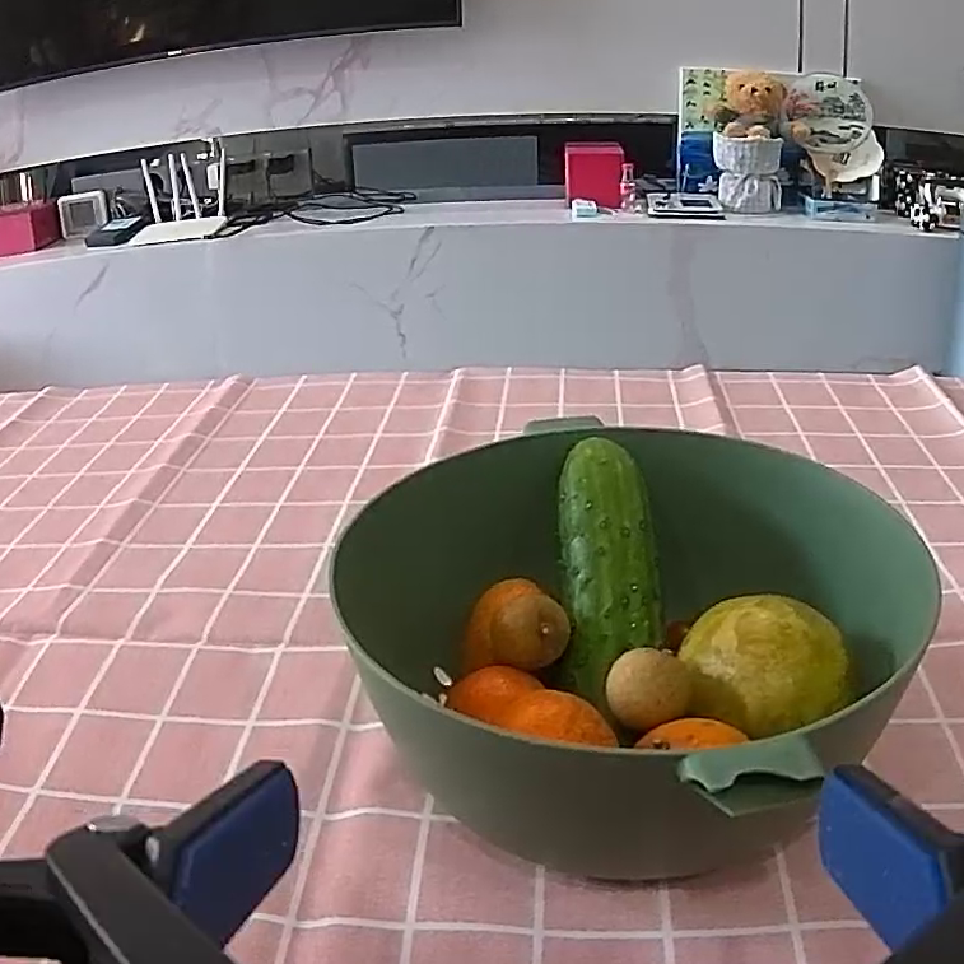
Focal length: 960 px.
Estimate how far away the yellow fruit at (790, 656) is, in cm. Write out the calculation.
Actual span: about 5.0 cm
Opposite edges: (692, 681), (843, 644)
Apparent span = sqrt((843 - 692)^2 + (681 - 644)^2) = 155 px
Distance from the camera = focal length * actual span / apparent span = 960 * 5.0 / 155 = 31.0 cm
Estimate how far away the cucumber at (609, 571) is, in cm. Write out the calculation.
Actual span: about 3.4 cm
Opposite edges: (562, 573), (658, 570)
Apparent span = sqrt((658 - 562)^2 + (573 - 570)^2) = 96 px
Distance from the camera = focal length * actual span / apparent span = 960 * 3.4 / 96 = 34.0 cm
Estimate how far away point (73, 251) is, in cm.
176.2
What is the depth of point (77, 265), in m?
1.712
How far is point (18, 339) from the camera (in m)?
1.784
